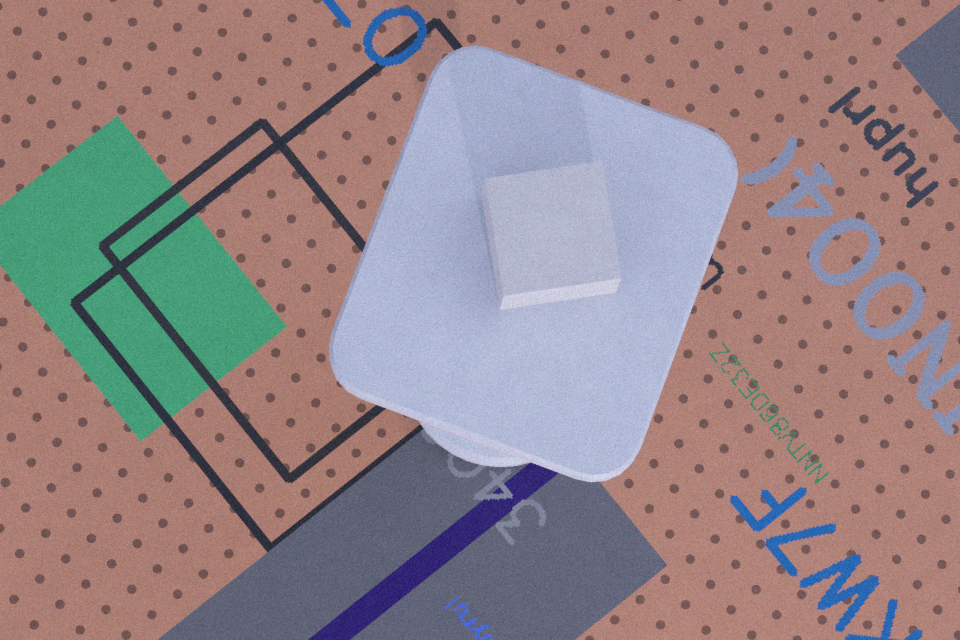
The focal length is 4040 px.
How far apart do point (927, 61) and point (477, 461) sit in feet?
0.595

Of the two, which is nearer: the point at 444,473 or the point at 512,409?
the point at 512,409

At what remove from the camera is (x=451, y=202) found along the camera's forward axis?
0.993m

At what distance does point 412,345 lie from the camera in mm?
987

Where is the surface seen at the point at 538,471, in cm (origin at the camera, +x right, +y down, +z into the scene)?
(1.7, 4.4, 117.9)

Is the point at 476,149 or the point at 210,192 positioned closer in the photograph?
the point at 476,149

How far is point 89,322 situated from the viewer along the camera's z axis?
1181 millimetres

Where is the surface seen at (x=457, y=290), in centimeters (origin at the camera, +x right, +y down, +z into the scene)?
(-0.6, -0.7, 99.0)

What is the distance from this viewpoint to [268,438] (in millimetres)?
1178

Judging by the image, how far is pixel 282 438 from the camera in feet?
3.864

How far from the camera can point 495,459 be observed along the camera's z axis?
3.844 feet

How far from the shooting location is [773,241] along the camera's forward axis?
1.192 meters

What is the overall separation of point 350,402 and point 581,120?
207 mm

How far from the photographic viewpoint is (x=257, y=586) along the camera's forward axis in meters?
1.171

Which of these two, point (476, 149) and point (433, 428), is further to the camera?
point (433, 428)

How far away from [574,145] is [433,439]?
0.200 meters

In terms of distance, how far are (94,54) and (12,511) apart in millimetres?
138

